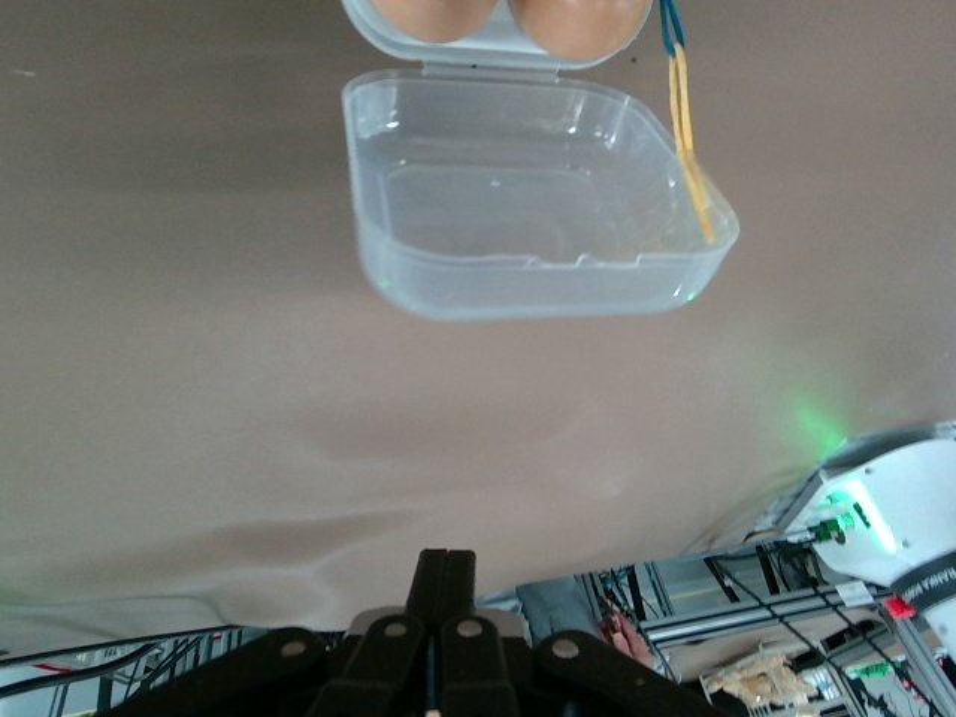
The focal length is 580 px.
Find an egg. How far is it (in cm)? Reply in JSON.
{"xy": [578, 30], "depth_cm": 17.2}
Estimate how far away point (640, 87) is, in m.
0.25
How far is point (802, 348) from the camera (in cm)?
43.7
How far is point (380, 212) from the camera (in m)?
0.17
